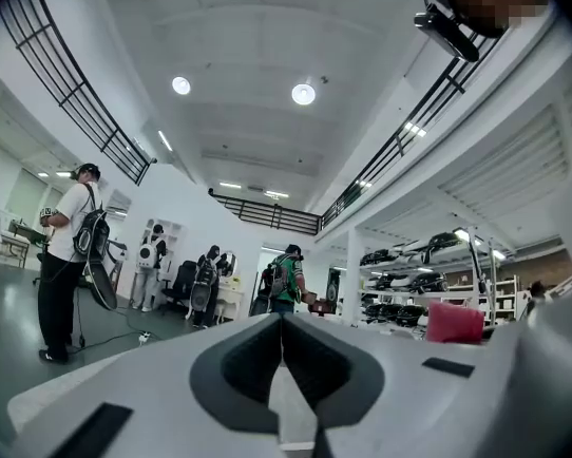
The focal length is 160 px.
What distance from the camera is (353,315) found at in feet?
7.879

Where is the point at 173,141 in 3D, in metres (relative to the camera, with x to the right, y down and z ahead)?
(-4.163, -3.332, 4.788)

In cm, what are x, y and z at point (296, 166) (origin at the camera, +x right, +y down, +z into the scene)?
(40.1, -245.8, 601.1)

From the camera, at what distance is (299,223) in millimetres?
5684

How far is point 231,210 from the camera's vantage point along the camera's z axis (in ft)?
18.033

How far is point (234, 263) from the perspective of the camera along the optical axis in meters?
3.391

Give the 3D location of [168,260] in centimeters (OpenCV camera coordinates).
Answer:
(-260.9, 67.5, 298.1)

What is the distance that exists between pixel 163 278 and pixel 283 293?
2.588m

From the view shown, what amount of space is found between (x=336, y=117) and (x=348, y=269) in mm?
3904

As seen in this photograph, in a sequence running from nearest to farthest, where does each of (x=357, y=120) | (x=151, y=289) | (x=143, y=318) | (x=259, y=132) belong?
(x=143, y=318) → (x=151, y=289) → (x=357, y=120) → (x=259, y=132)

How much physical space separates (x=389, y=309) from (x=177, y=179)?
17.336 feet

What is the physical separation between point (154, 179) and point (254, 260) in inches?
139.42

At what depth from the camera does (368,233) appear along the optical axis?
3580mm

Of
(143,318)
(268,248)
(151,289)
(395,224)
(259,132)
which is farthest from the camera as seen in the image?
(268,248)

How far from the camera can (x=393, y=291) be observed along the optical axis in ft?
5.783

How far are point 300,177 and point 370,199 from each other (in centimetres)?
444.8

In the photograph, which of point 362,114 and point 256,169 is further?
point 256,169

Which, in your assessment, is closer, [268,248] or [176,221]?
[176,221]

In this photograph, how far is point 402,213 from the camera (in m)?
2.745

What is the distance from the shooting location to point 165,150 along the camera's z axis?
515.5 cm

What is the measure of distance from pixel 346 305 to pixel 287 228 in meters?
3.424

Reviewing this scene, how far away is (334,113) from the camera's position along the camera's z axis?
3.664 m

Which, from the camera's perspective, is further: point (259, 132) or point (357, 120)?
point (259, 132)
